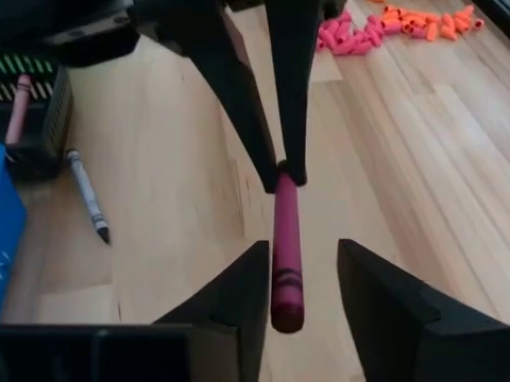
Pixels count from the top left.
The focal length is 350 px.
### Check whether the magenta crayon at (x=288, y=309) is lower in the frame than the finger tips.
yes

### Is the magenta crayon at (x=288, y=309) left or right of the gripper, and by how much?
0.007 metres left

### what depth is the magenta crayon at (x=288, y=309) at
0.083 metres

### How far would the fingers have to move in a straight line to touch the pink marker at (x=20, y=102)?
0.284 metres

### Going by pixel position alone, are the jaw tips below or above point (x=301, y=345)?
above

